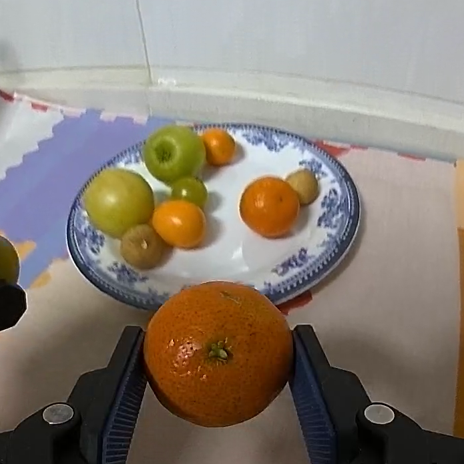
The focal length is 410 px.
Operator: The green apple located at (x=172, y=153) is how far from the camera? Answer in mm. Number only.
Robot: 315
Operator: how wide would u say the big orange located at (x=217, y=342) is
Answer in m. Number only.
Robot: 0.039
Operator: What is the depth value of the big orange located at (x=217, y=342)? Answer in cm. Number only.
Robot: 9.6
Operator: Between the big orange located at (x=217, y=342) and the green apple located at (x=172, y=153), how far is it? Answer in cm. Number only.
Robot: 23.7
